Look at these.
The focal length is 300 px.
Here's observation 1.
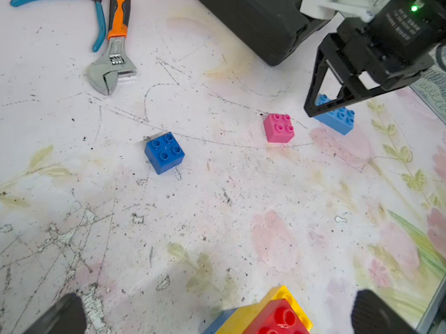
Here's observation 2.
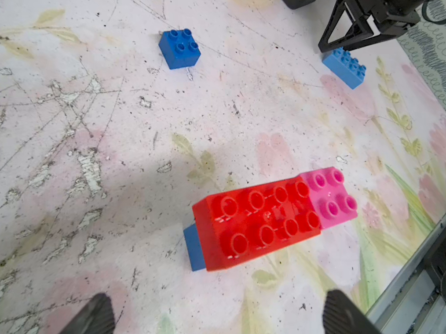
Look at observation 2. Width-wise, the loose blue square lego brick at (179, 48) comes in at 3.8 cm.
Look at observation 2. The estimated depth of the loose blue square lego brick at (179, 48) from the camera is 30.2 cm.
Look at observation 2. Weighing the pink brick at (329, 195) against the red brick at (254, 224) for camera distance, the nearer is the red brick.
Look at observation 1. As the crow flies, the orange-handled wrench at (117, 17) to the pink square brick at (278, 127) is 25.7 cm.
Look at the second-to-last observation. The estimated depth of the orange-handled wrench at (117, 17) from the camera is 40.0 cm.
